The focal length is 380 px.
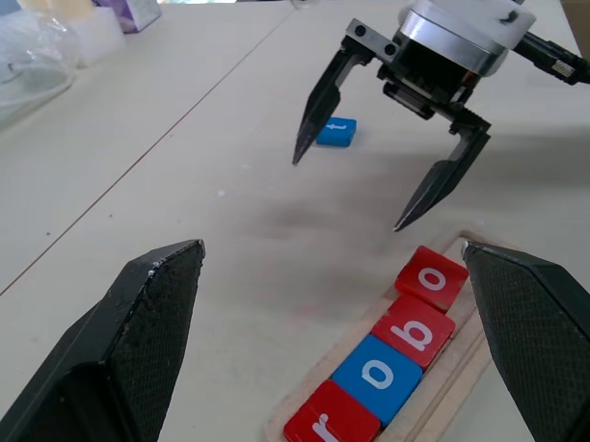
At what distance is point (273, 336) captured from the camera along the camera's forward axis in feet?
0.659

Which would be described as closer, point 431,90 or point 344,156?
point 431,90

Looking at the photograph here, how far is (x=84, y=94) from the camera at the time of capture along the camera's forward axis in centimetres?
45.3

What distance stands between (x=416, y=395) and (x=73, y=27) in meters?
0.564

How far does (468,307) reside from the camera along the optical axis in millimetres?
199

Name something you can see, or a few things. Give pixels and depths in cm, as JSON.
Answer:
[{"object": "small blue square", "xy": [335, 132], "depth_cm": 31.9}]

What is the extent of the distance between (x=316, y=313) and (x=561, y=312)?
15.2 cm

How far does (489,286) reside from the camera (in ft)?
0.295

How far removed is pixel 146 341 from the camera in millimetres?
67

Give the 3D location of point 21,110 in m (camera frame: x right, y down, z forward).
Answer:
(-0.300, -0.122, 0.414)

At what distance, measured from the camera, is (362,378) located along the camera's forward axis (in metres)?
0.175

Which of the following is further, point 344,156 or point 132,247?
point 344,156

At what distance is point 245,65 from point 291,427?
0.417 metres

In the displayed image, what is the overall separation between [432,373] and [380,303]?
0.045m

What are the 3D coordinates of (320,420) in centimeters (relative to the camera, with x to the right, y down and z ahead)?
(1.1, 8.9, 16.6)

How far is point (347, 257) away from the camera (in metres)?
0.234

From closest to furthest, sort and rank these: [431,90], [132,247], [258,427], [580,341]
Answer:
[580,341] → [258,427] → [431,90] → [132,247]

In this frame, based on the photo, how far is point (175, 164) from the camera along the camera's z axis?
1.069 feet
